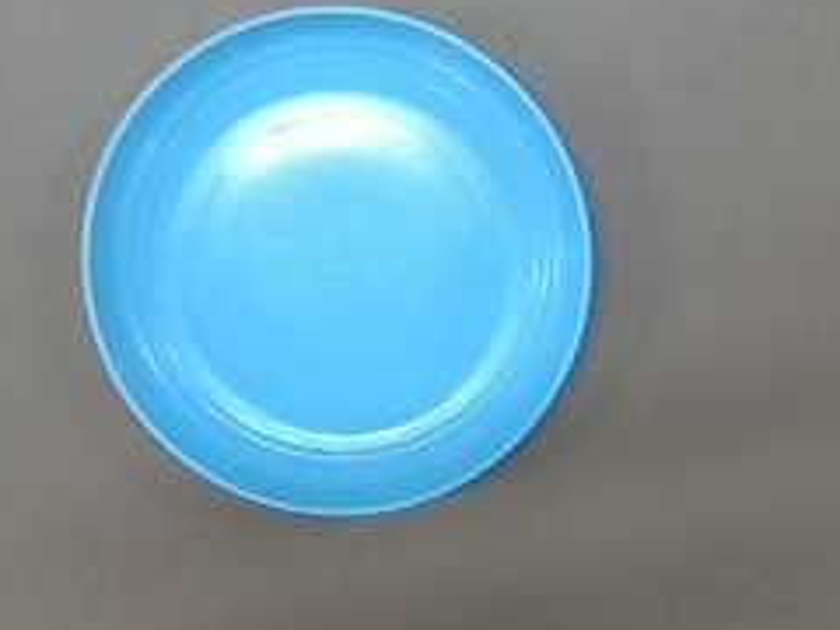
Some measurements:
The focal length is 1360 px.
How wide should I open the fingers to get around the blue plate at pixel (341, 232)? I'd say 0.196 metres.
